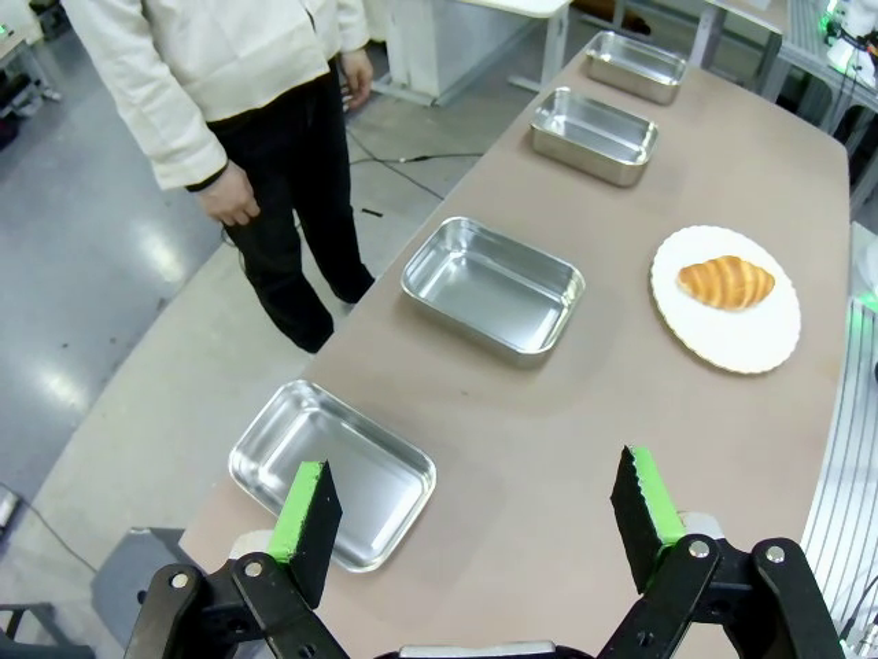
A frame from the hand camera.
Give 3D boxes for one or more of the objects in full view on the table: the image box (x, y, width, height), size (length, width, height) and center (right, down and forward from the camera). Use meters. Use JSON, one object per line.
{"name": "silver metal tray", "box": [229, 380, 207, 193], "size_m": [0.181, 0.134, 0.049], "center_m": [-0.106, 0.144, 0.470]}
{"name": "silver metal tray", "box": [402, 217, 184, 150], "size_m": [0.182, 0.138, 0.050], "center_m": [0.058, -0.042, 0.566]}

